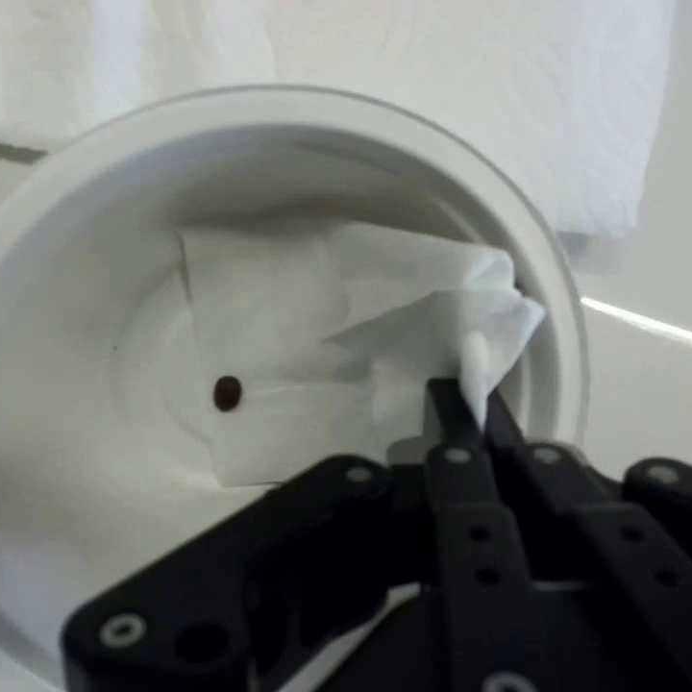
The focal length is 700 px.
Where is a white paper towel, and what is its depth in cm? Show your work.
Position in the image: (348, 308)
Edges: (199, 359), (542, 316)
Apparent span = sqrt((542 - 199)^2 + (359 - 316)^2) = 346 px
True span: about 8.8 cm
Depth = focal length * true span / apparent span = 700 * 8.8 / 346 = 17.8 cm
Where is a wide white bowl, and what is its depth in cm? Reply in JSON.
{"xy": [49, 409], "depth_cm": 18.2}
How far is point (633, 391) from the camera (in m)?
0.252
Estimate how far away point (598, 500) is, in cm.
11.1
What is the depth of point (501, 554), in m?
0.093
